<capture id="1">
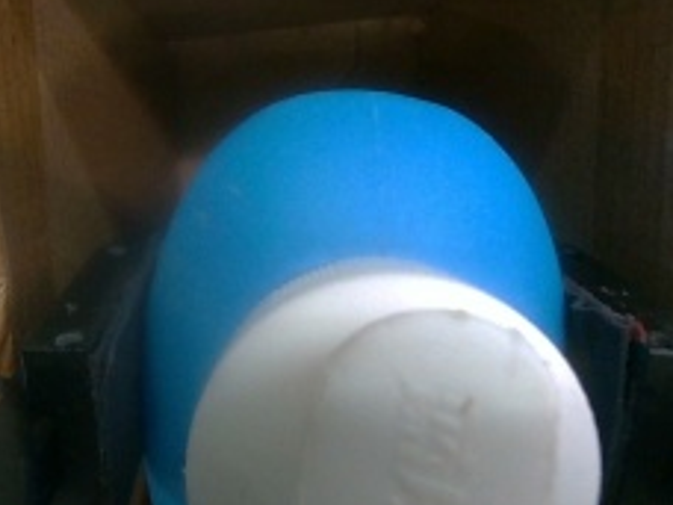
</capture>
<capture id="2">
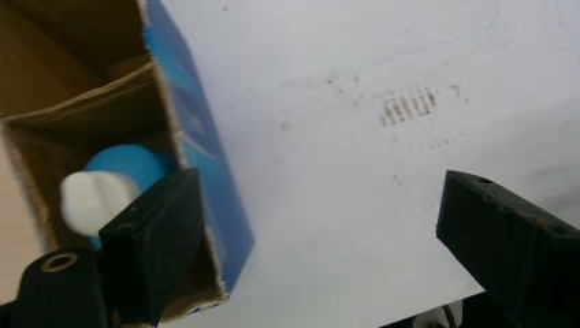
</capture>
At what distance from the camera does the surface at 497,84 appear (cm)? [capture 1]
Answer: 14.8 cm
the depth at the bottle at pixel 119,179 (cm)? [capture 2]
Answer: 15.8 cm
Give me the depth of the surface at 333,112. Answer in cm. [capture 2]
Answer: 35.0 cm
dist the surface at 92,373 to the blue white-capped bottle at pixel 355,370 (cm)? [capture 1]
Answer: 2.8 cm
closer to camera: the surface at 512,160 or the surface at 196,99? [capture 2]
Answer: the surface at 196,99
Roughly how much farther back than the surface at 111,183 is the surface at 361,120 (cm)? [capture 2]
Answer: 20.0 cm
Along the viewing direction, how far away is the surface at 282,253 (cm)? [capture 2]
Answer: 34.4 cm
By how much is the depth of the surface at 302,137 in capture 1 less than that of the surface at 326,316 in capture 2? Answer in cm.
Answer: 26.6 cm
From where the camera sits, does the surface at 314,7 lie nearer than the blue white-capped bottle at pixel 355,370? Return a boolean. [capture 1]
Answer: false
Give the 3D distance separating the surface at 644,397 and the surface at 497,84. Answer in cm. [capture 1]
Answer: 9.3 cm
